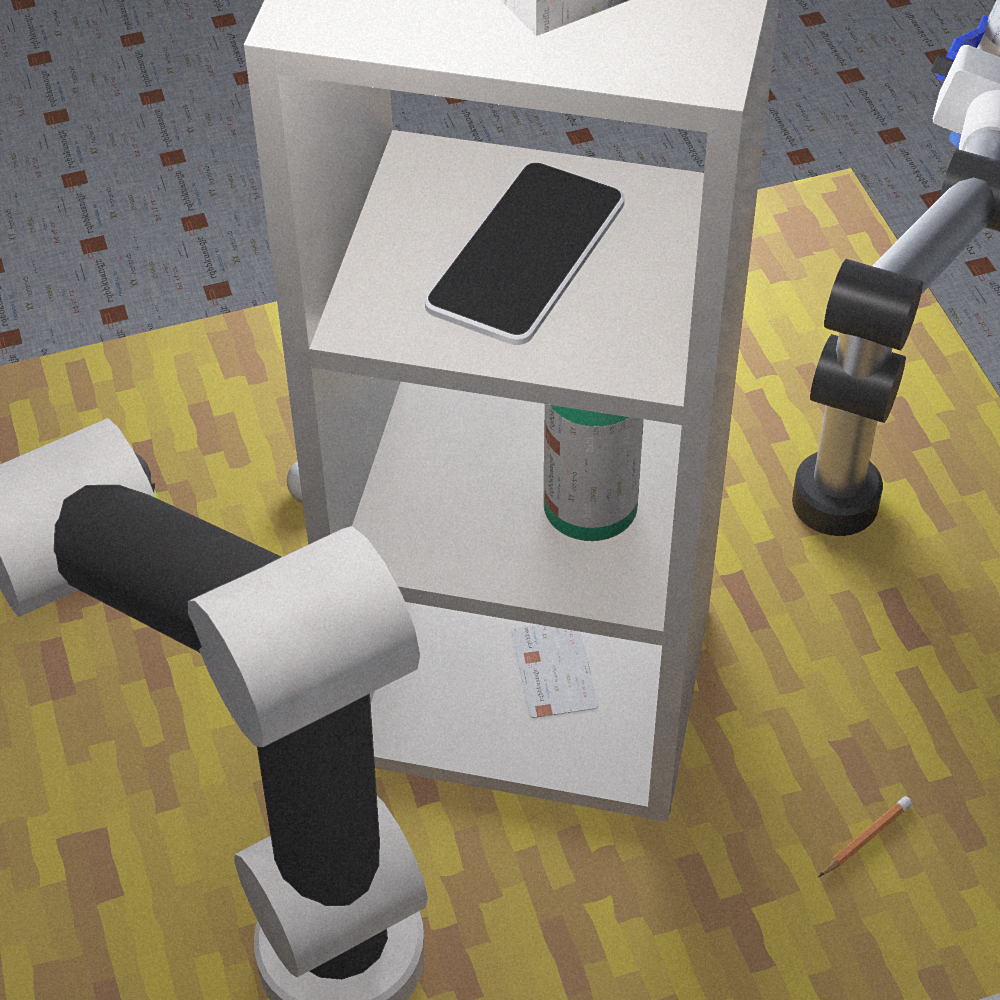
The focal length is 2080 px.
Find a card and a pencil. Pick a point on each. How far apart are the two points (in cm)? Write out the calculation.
Card: pixel (554, 670), depth ≈ 162.8 cm
Pencil: pixel (868, 834), depth ≈ 154.2 cm
Difference across the image ≈ 25.8 cm
Depth difference = 162.8 − 154.2 = 8.6 cm
Straight-line distance = √(difference across the image² + depth difference²) = √(25.8² + 8.6²) = 27.2 cm
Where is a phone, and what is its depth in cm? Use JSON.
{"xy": [525, 253], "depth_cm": 127.7}
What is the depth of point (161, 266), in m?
3.009
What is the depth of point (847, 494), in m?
1.710
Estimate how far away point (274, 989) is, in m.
1.441
